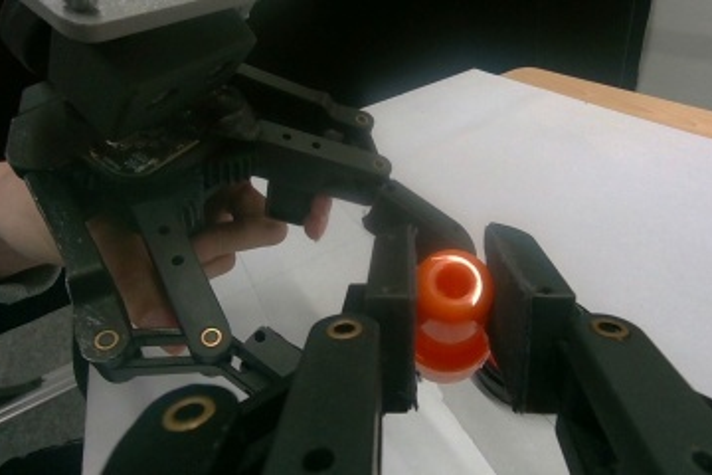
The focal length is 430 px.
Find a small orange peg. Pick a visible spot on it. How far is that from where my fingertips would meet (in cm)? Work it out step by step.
Where the fingertips would meet: pixel (446, 262), depth ≈ 11.2 cm
Small orange peg: pixel (451, 276), depth ≈ 9.2 cm
Forward = object depth - fingertip depth = 9.2 - 11.2 = -2.0 cm
Right of the fingertips ≈ 0.0 cm
Down from the fingertips ≈ 0.2 cm
Straight-line distance = √(forward² + right² + down²) = √((-2.0)² + 0.0² + 0.2²) = 2.0 cm
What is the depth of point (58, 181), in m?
0.111
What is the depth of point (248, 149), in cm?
13.9
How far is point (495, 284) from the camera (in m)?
0.090
